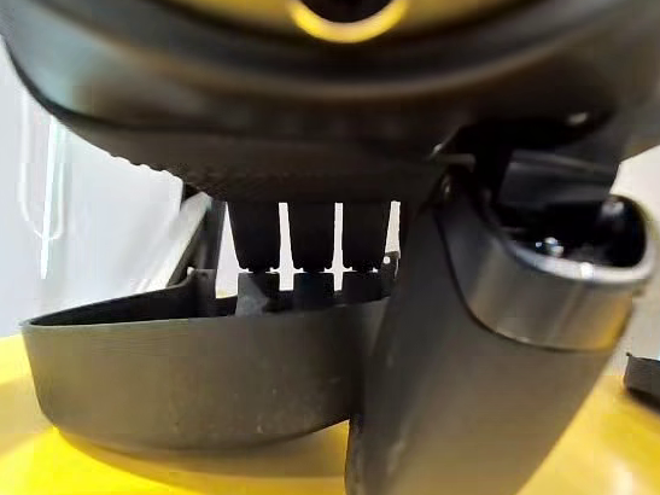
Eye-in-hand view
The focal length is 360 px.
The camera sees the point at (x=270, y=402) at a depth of 9.3 centimetres.
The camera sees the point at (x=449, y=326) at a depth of 6.0 centimetres.
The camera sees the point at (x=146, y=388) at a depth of 9.5 centimetres.
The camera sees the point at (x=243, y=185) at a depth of 10.5 centimetres.
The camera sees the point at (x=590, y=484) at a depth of 14.0 centimetres.
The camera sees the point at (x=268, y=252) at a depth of 15.0 centimetres.
